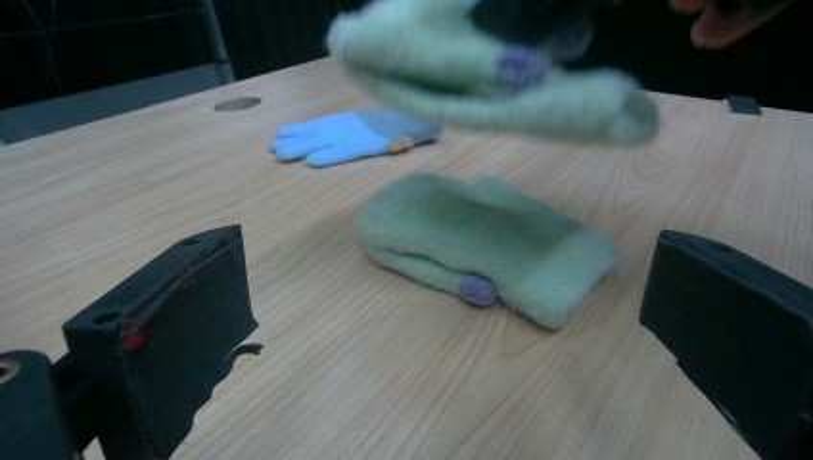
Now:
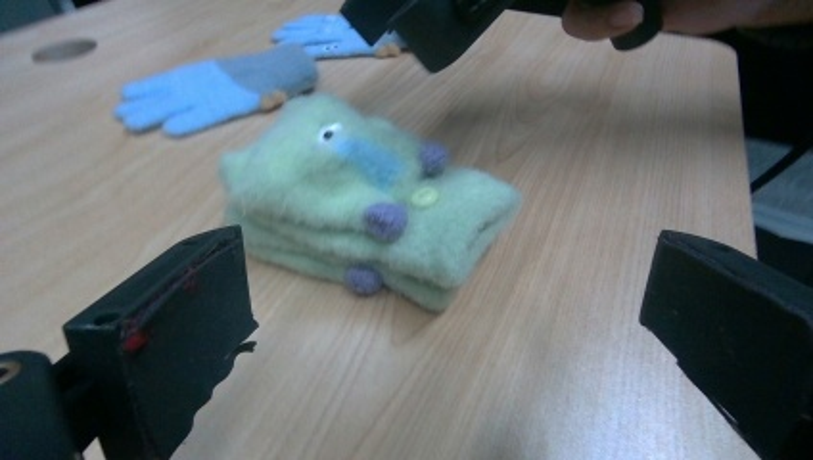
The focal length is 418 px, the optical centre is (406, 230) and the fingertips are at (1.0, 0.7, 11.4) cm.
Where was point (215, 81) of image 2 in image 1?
[353, 127]
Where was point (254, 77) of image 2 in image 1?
[385, 126]
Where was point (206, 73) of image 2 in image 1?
[346, 121]
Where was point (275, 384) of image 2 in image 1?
[384, 373]
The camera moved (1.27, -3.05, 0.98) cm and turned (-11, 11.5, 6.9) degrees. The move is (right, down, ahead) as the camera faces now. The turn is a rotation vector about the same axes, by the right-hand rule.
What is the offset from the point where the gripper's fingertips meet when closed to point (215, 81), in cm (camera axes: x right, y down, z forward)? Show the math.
In image 1: (353, 127)
Lens distortion: small
With the camera's turn undone = (353, 127) rotated by (11, -11.5, -6.9) degrees = (238, 42)
Parallax in y = 42 - 81 = -39 px
Pixels from centre = 42 - 230 = -188 px
Depth = (focal length * move down - pixels from centre * move ahead) / parallax = (418 * (-3.05) - (-188) * 0.98) / (-39) = (-1274.9 - (-184.24)) / (-39) = -1090.66 / (-39) = 28.0 cm
Right of the camera: about -12.9 cm
Down from the camera: about -10.0 cm
From the fingertips = (right, down, depth) - fingertips = (-12.9, -10.0, 28.0) - (1.0, 0.7, 11.4) = (-13.9, -10.7, 16.6) cm
Between the fingers? no
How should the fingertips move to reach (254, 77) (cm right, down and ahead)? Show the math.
In image 1: (385, 126)
Lens distortion: small
With the camera's turn undone = (385, 126) rotated by (11, -11.5, -6.9) degrees = (275, 39)
Parallax in y = 39 - 77 = -38 px
Pixels from centre = 39 - 230 = -191 px
Depth = (focal length * move down - pixels from centre * move ahead) / parallax = (418 * (-3.05) - (-191) * 0.98) / (-38) = (-1274.9 - (-187.18)) / (-38) = -1087.72 / (-38) = 28.6 cm
Right of the camera: about -10.6 cm
Down from the camera: about -10.6 cm
From the fingertips = (right, down, depth) - fingertips = (-10.6, -10.6, 28.6) - (1.0, 0.7, 11.4) = (-11.6, -11.3, 17.2) cm
Between the fingers? no
